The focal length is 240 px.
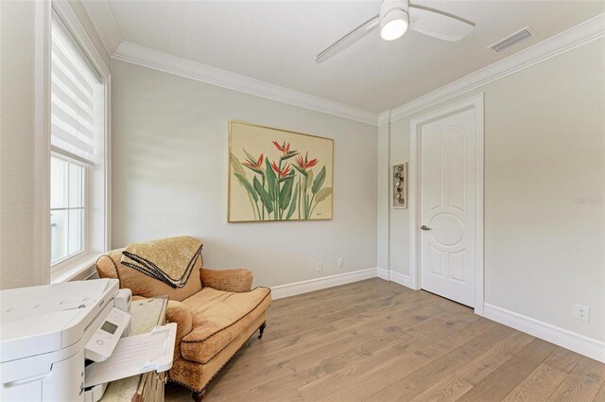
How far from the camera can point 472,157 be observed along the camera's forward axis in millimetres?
2602

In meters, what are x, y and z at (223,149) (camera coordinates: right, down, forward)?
(-0.84, -0.55, 2.55)

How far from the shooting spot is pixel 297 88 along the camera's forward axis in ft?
9.41

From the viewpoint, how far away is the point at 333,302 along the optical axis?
2.78 meters

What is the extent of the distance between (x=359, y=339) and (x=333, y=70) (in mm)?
2580

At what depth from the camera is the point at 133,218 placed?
2.16 m

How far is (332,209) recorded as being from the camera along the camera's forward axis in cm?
325

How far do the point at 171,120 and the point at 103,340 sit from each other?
6.86 feet

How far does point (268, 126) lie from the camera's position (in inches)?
110

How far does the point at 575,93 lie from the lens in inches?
75.9

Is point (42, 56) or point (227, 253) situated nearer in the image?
point (42, 56)

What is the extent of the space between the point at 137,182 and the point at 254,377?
1888 millimetres

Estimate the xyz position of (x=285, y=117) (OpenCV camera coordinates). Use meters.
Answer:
(-0.21, -1.02, 2.93)

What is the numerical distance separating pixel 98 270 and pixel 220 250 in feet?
3.45

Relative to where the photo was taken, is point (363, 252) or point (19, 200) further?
point (363, 252)

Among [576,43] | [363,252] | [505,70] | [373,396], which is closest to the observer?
[373,396]

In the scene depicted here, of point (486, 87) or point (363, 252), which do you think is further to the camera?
point (363, 252)

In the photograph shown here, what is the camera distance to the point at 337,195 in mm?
3326

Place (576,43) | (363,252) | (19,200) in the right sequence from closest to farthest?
(19,200), (576,43), (363,252)

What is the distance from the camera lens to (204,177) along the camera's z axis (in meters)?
2.46

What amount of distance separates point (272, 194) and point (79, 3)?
80.8 inches

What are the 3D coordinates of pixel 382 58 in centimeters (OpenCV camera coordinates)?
(75, -135, 225)

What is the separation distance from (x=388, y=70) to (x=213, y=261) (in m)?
2.68
